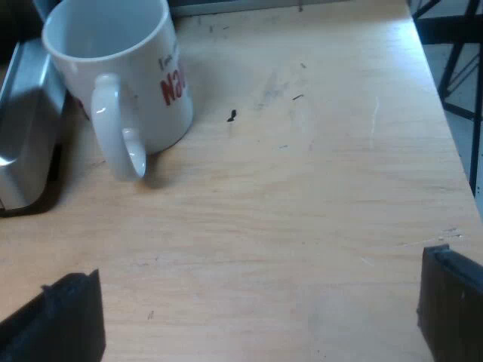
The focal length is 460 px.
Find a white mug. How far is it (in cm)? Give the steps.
Position in the image: (108, 33)
Edges: (80, 100), (178, 47)
Size in the image = sqrt((178 - 80)^2 + (100 - 47)^2) = 111 px
Actual size ≈ 7.5 cm
Distance from the camera = focal length * actual size / size in the image = 460 * 7.5 / 111 = 31.1 cm
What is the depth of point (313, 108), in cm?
36.8
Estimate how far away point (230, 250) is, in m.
0.30
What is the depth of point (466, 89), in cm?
136.6
